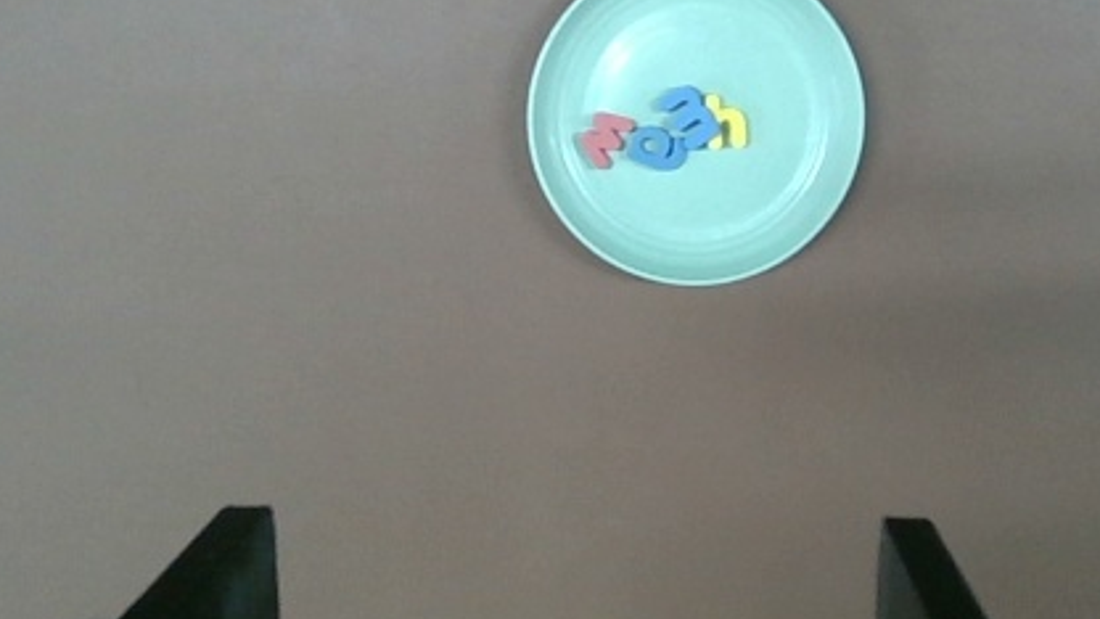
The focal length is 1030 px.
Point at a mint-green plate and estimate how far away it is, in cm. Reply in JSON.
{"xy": [715, 22], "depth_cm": 62.2}
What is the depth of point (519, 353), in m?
0.654
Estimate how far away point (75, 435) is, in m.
0.661
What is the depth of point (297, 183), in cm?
64.1
